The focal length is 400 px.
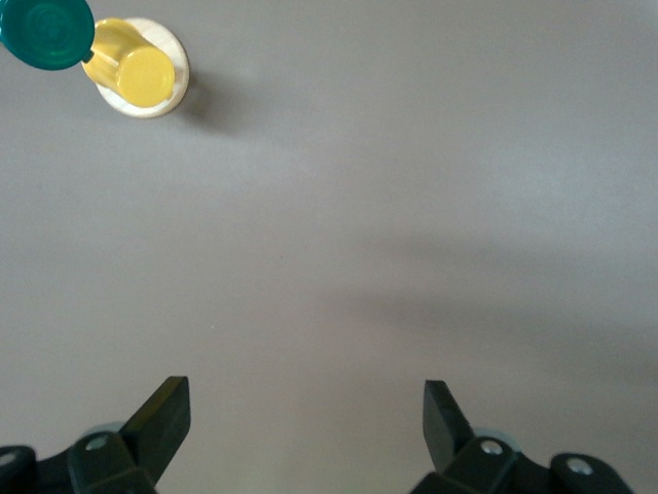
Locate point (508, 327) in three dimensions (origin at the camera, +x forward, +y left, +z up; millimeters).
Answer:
(619, -275, -119)

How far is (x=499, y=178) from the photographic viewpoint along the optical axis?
58.2 centimetres

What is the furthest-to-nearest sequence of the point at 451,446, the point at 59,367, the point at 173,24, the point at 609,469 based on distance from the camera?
1. the point at 59,367
2. the point at 173,24
3. the point at 451,446
4. the point at 609,469

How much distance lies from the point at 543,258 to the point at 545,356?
158 mm

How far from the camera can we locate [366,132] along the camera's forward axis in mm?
573

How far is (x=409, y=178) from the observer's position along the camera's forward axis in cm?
58.3

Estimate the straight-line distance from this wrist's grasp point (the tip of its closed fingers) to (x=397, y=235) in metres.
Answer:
0.454

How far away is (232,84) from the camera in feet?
1.848

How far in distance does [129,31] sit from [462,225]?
0.488 m

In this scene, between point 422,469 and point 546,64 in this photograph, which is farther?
point 422,469

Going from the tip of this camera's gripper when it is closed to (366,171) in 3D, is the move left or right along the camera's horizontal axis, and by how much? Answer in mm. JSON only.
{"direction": "right", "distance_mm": 60}

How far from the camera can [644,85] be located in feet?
1.835

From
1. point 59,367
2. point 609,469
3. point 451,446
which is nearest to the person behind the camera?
point 609,469

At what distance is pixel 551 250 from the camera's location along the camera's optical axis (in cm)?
59.8

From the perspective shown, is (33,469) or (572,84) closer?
(33,469)

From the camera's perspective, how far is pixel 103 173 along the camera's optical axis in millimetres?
584

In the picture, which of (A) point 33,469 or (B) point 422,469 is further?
(B) point 422,469

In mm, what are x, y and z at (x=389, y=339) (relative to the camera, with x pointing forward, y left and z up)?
(623, -89, -137)

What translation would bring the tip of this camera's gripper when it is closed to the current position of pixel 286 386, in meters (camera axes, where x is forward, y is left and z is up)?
(0.474, 0.063, -0.154)

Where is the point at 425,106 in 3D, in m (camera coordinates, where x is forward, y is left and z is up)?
(0.566, -0.132, 0.206)

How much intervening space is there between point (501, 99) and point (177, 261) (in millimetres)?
532

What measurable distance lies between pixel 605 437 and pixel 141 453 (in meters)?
0.772

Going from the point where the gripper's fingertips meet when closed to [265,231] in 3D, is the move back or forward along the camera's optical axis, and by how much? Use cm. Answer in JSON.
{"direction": "forward", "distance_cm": 43.3}

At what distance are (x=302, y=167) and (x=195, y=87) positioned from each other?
0.188 m

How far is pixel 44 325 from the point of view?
2.044ft

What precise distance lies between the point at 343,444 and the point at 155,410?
0.599 meters

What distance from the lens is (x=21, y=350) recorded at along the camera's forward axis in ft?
2.066
